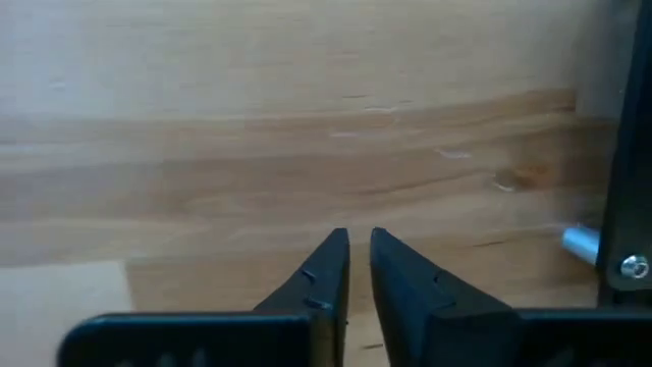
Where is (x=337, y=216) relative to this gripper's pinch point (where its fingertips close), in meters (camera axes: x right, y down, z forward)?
(-0.008, -0.006, 0.021)

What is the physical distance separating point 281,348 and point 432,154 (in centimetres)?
10.6

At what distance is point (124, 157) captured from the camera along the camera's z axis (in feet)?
0.38

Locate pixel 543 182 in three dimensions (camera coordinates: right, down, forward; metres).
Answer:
(0.087, -0.001, 0.135)

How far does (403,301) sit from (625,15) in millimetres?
136

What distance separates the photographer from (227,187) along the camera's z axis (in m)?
0.12

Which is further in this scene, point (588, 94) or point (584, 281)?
point (584, 281)

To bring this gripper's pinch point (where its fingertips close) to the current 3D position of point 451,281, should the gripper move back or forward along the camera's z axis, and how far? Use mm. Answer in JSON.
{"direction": "back", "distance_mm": 39}

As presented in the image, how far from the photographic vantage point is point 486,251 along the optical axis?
0.14 m

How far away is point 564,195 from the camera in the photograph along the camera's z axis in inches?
5.39

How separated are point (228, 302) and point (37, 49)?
0.359 feet

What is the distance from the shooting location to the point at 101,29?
10.6 cm

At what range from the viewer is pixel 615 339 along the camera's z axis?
3.5 cm

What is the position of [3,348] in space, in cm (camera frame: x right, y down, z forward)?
(-12.8, 6.4, 12.9)

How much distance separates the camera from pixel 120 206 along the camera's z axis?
0.12 m

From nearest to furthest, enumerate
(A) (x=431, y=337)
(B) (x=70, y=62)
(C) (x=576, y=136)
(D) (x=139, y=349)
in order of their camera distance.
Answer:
(D) (x=139, y=349) < (A) (x=431, y=337) < (B) (x=70, y=62) < (C) (x=576, y=136)

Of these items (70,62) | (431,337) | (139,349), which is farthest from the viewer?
(70,62)

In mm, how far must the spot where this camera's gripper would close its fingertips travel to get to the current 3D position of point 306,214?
29

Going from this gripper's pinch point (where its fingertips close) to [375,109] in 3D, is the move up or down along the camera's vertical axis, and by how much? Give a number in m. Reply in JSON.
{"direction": "up", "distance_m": 0.046}

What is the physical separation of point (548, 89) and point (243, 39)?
11.4 cm

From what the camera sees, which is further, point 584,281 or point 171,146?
point 584,281

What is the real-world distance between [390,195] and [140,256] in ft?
0.33

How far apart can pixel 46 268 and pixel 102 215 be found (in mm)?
31

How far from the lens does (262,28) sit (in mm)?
111

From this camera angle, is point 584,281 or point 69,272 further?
point 584,281

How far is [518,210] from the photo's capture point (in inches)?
5.39

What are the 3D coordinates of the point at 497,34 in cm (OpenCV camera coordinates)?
(6.0, -5.5, 11.9)
